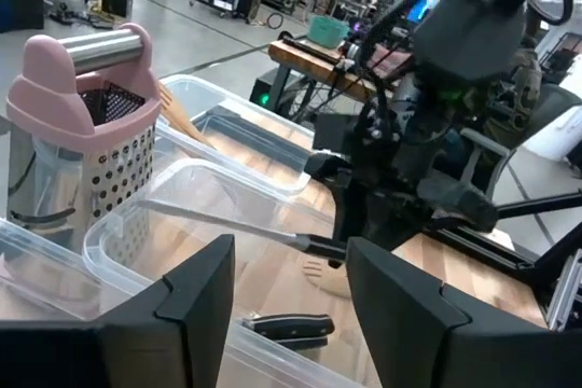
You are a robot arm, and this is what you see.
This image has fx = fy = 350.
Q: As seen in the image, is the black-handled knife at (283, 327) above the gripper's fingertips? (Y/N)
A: N.
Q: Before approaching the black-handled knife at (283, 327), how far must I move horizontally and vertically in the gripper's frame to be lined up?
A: Right: 1.3 centimetres, down: 20.5 centimetres.
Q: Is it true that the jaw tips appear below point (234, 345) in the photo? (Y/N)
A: N.
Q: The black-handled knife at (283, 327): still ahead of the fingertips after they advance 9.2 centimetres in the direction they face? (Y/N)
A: Y.
